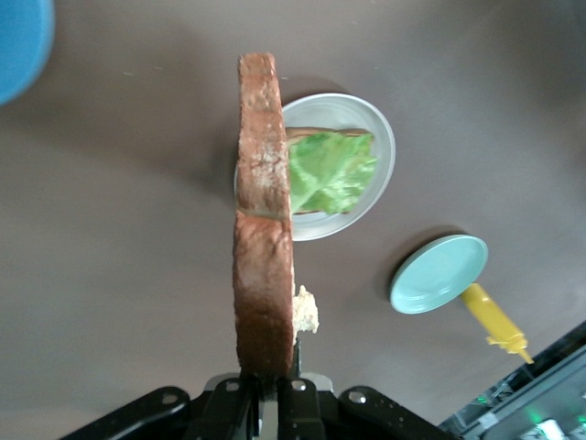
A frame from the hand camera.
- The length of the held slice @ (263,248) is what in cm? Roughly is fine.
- 12 centimeters end to end.
